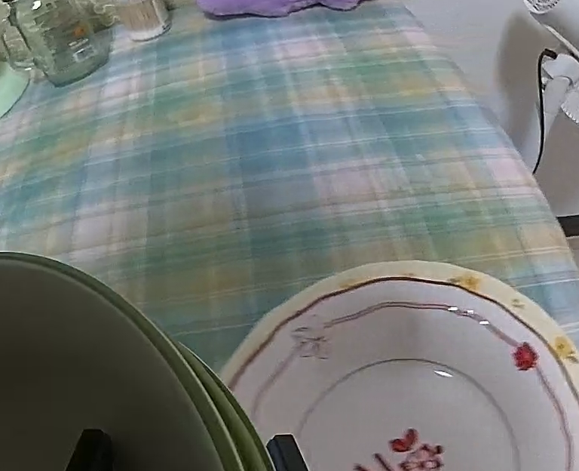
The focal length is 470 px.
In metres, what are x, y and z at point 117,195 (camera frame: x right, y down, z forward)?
(-0.134, -0.034, 0.353)

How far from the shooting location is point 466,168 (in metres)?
0.340

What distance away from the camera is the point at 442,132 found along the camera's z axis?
365 mm

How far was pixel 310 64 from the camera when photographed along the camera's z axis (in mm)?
437

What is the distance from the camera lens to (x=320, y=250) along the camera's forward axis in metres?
0.303

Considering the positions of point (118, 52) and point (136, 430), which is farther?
point (118, 52)

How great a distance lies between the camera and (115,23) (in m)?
0.562

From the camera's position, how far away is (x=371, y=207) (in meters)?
0.322

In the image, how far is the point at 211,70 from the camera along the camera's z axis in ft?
1.474

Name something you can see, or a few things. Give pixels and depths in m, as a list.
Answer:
- white plate [454,385]: 0.215 m

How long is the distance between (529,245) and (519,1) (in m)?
0.544

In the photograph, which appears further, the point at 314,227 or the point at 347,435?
the point at 314,227

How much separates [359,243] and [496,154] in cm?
15.0

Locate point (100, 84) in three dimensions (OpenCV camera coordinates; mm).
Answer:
(-197, -174, 467)

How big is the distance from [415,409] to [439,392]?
1.6 centimetres

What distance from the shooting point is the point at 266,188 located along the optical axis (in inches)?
13.43

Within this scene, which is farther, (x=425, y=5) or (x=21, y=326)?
(x=425, y=5)

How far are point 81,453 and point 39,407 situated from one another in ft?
0.074
